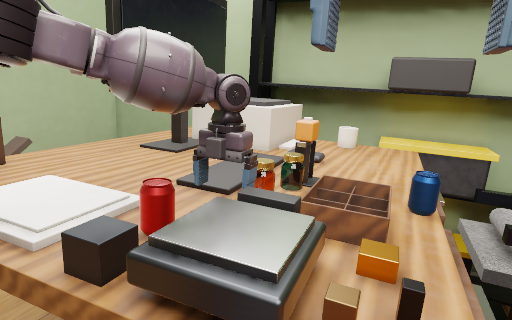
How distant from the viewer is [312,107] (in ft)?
6.637

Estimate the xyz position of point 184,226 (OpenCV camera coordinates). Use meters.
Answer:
(-0.094, 0.088, 0.426)

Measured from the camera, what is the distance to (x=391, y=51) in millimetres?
1792

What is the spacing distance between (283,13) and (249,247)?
190.2 centimetres

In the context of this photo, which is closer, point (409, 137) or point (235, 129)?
point (235, 129)

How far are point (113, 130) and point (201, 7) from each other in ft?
5.547

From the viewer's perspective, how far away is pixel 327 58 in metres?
1.933

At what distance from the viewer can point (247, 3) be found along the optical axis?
2064 millimetres

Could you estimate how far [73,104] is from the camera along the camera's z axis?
2315 mm

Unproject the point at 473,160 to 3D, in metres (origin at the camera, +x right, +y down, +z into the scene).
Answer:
(1.030, 0.002, 1.527)

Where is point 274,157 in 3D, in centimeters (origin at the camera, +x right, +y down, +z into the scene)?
(6.7, -0.9, 116.3)

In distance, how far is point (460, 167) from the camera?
1554mm

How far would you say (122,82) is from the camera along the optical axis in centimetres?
47.1

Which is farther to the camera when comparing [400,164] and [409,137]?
[409,137]

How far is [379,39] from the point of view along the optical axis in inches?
71.03

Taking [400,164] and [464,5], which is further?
[464,5]

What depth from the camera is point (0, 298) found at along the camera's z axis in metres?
1.519

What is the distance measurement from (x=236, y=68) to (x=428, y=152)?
1.283 m

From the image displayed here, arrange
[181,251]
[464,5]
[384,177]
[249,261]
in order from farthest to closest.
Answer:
1. [464,5]
2. [384,177]
3. [181,251]
4. [249,261]

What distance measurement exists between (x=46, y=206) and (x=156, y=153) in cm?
60.6

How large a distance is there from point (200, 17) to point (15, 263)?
1.160 meters

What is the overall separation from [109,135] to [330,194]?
2378 mm

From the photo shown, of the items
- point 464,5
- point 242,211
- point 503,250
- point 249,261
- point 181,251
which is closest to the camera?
point 249,261
